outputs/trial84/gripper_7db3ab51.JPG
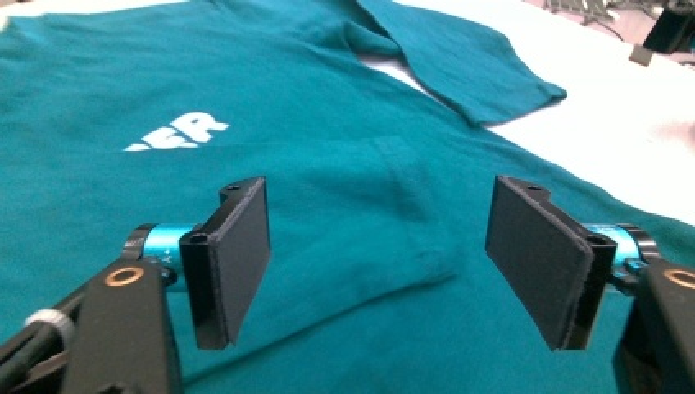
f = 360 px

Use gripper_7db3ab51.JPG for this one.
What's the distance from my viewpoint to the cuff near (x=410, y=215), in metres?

0.187 m.

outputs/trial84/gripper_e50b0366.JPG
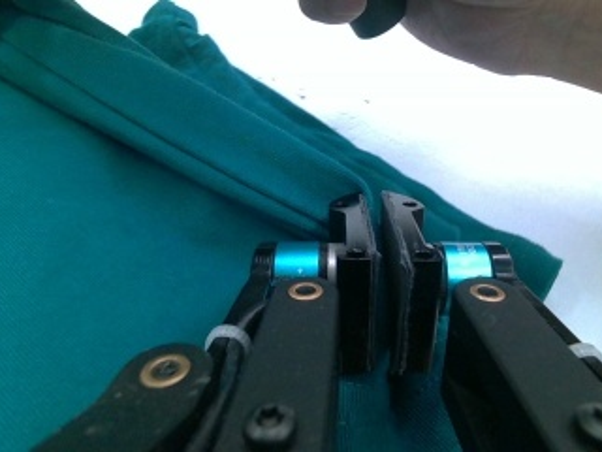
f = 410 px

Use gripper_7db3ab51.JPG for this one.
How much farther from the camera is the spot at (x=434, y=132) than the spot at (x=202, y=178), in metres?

0.048 m.

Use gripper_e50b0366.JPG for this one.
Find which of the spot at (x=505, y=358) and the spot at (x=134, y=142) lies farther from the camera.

The spot at (x=134, y=142).

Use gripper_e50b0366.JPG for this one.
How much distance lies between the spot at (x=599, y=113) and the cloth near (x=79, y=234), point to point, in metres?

0.265 m.

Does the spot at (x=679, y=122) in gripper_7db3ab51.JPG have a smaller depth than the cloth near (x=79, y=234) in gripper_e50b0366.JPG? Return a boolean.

False

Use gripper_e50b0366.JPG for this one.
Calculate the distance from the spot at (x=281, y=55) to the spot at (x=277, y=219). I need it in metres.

0.127 m.

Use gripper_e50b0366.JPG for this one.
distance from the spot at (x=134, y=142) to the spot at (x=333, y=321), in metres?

0.128 m.

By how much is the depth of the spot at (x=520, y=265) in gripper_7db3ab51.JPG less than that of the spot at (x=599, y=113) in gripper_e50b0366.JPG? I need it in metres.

0.129 m.

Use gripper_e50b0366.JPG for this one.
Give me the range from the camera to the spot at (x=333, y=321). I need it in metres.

0.065 m.

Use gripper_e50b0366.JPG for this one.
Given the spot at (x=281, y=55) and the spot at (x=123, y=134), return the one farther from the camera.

The spot at (x=281, y=55).

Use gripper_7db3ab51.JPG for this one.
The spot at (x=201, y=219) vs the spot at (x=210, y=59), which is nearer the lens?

The spot at (x=201, y=219).

